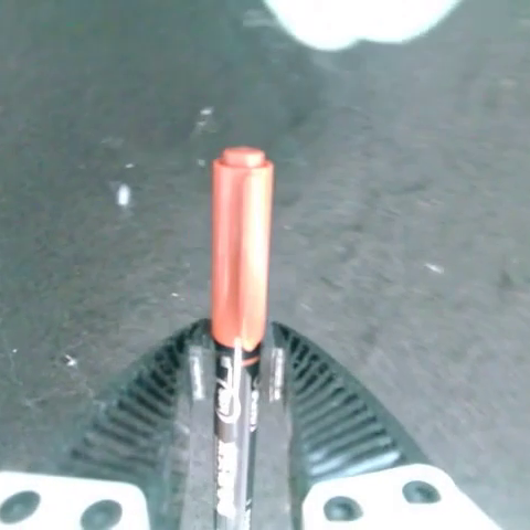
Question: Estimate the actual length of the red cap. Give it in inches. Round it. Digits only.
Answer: 2

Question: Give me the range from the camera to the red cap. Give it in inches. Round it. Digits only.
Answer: 5

